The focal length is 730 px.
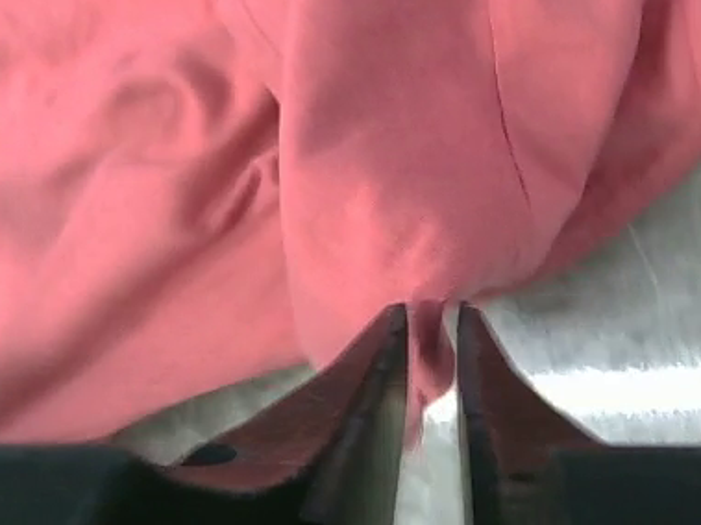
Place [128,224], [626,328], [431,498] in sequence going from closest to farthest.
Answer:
[626,328] → [431,498] → [128,224]

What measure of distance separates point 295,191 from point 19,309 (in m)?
0.190

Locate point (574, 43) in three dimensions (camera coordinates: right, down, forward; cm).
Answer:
(6.0, -5.9, 18.7)

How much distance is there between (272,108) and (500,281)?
0.395 ft

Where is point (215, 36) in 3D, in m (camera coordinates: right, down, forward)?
(-0.050, -0.085, 0.277)

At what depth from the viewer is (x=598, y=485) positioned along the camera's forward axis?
0.105 ft

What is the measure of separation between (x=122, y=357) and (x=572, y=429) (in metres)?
0.270

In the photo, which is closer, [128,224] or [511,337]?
[511,337]

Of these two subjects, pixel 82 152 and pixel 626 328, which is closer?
pixel 626 328

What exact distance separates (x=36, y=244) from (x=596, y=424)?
0.249 meters

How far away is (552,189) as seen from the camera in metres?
0.188

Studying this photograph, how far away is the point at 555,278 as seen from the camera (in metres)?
0.228

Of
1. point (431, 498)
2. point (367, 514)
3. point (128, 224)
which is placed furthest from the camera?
point (128, 224)

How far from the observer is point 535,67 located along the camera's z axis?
192mm

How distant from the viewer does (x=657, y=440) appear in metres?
0.215

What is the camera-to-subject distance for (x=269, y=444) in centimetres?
8.2

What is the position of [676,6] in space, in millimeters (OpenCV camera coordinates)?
(89, -70, 186)

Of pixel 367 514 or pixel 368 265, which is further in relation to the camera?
pixel 368 265

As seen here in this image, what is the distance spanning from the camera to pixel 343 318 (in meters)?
0.202

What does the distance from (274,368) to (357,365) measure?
0.187 m

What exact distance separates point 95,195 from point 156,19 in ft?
0.242

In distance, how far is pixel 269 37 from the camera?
25.0cm

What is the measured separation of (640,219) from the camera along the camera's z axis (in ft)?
0.682
